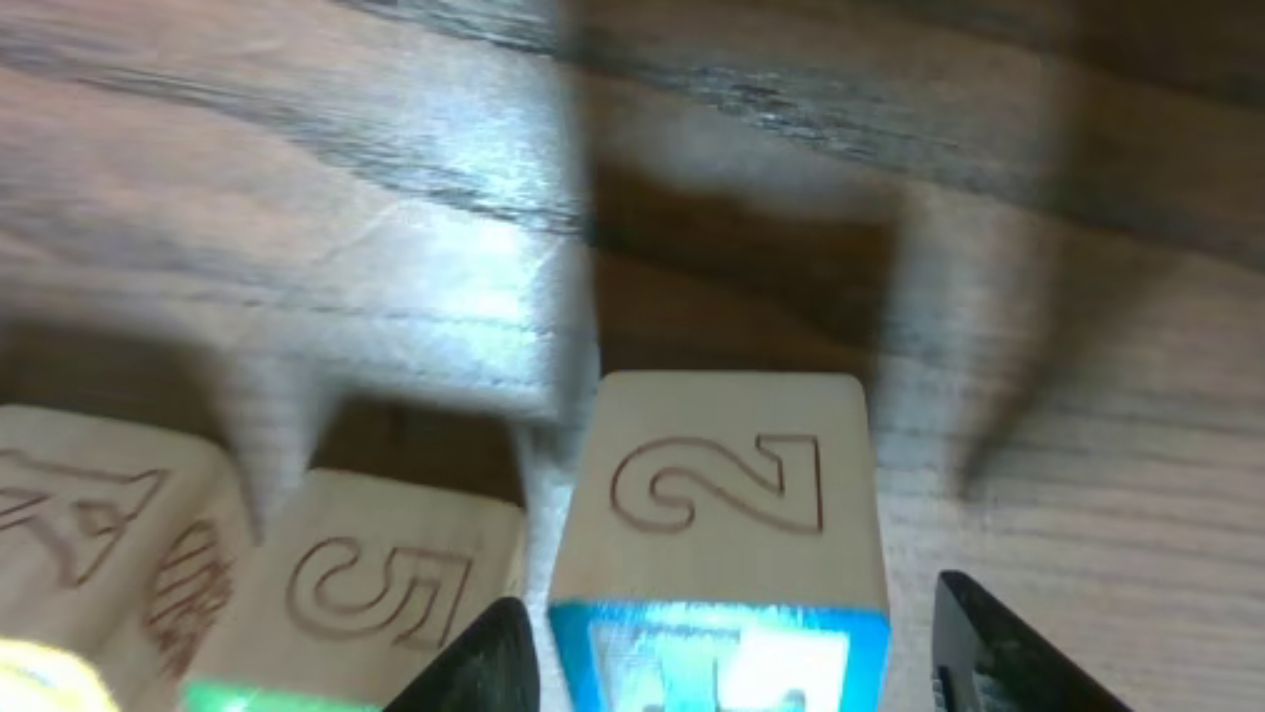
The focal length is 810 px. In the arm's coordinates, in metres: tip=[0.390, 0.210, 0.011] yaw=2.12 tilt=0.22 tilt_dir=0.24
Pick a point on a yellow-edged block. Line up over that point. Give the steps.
Yellow-edged block: pixel (81, 510)
Spot straight below the gripper: (708, 651)
Offset right in the image ≈ -0.072 m
Offset up in the image ≈ 0.015 m
Image right, in the arm's axes = (cos(yaw), sin(yaw)) = (cos(2.12), sin(2.12)) = (-0.522, 0.853)
Image up, in the arm's axes = (-sin(yaw), cos(yaw)) = (-0.853, -0.522)
Move = offset right * image right + offset up * image up = -0.072 * (-0.522, 0.853) + 0.015 * (-0.853, -0.522) = (0.025, -0.069) m
Target = tip + move = (0.390, 0.210) + (0.025, -0.069) = (0.415, 0.141) m
Distance to move = sqrt(0.025^2 + (-0.069)^2) = 0.073 m
Lined up before moving (within 0.02 m)? 0.073 >= 0.02, so no
